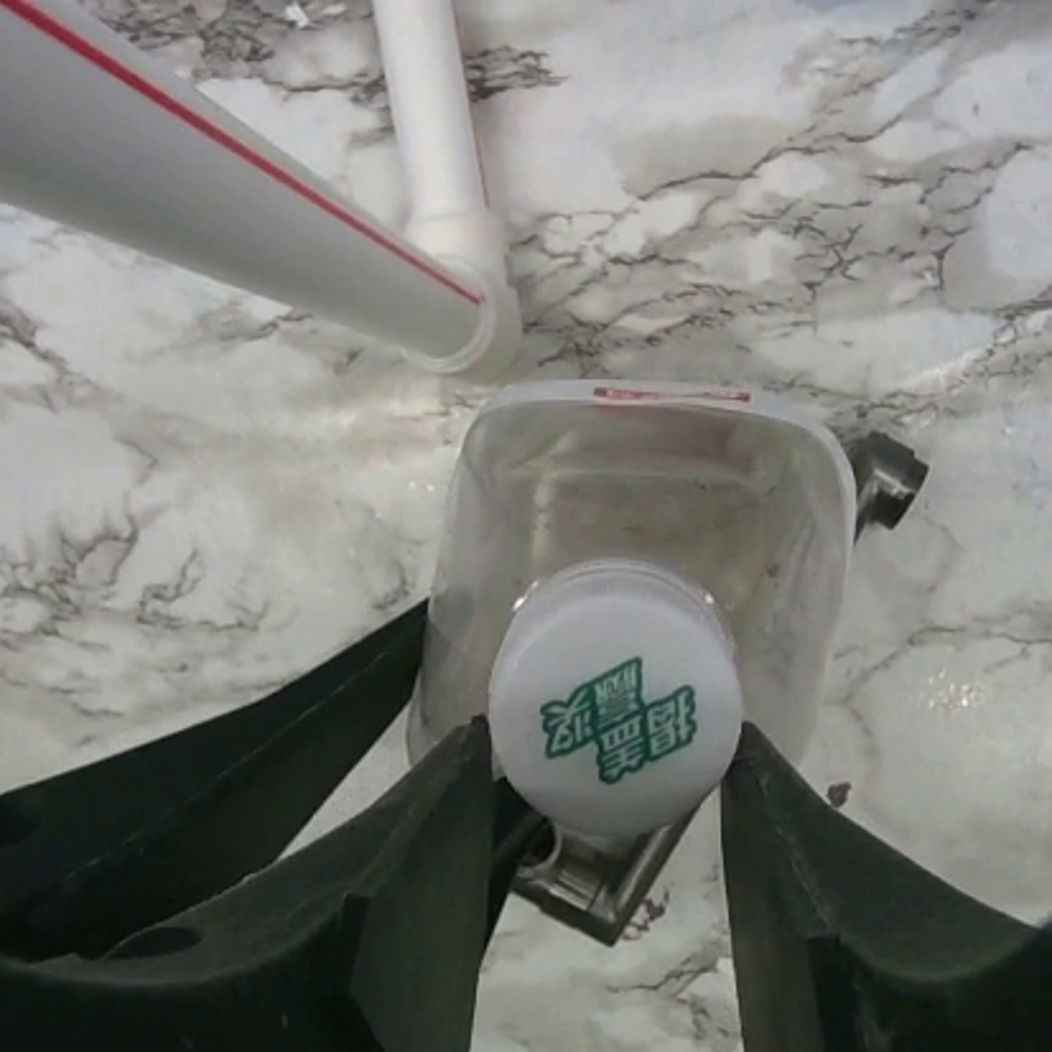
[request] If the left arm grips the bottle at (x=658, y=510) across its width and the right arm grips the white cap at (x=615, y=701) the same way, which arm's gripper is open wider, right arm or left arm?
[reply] left arm
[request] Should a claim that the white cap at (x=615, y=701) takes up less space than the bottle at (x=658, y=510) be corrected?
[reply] no
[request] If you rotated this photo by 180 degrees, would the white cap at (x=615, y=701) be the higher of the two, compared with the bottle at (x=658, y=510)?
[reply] yes
